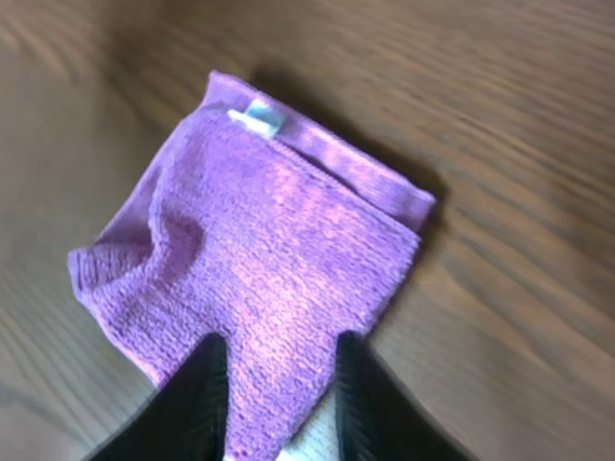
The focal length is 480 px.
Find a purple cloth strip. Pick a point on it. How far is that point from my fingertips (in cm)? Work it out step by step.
Where the fingertips would meet: pixel (273, 369), depth ~ 9.5 cm
Purple cloth strip: pixel (255, 247), depth ~ 25.0 cm
Forward = object depth - fingertip depth = 25.0 - 9.5 = 15.5 cm
Right of the fingertips ~ -1.0 cm
Down from the fingertips ~ -0.6 cm
Straight-line distance = sqrt(forward**2 + right**2 + down**2) = sqrt(15.5**2 + (-1.0)**2 + (-0.6)**2) = 15.5 cm
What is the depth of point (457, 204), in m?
0.24
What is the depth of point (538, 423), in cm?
21.6
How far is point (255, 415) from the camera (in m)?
0.23
